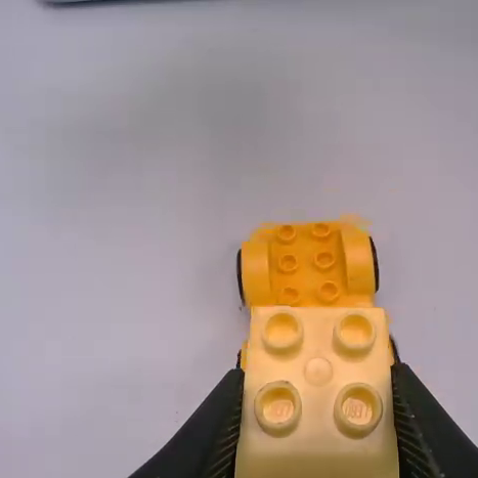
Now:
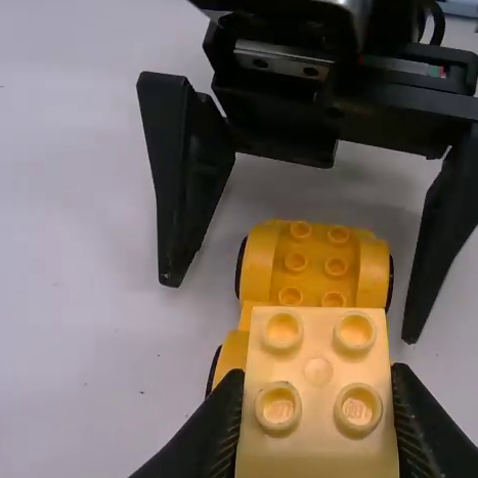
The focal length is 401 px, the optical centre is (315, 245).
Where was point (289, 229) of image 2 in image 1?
[276, 234]
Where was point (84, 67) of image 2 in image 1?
[49, 112]
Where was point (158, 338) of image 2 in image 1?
[181, 354]
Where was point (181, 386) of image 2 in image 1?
hidden
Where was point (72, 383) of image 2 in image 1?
[117, 408]
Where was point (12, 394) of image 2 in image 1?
[68, 429]
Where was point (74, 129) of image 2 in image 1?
[56, 177]
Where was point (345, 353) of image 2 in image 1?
moved
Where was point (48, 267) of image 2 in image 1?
[68, 312]
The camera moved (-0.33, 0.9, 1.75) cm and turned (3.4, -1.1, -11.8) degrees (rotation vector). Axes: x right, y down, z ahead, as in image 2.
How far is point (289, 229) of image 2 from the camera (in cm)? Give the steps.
In image 1: (276, 234)
Lens distortion: small
Corrected for the turn = (276, 234) rotated by (-3.4, 1.1, 11.8) degrees = (284, 251)
Parallax in y = 251 − 229 = 22 px
Pixels from centre = 251 − 245 = 6 px
Depth = (focal length × move down − pixels from centre × move ahead) ÷ parallax = (401 × 0.9 − 6 × 1.75) ÷ 22 = (360.9 − 10.5) ÷ 22 = 350.4 ÷ 22 = 15.9 cm
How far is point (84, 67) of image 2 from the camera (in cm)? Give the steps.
In image 1: (49, 112)
Lens distortion: too large to triangulate
Depth ≈ 26.7 cm
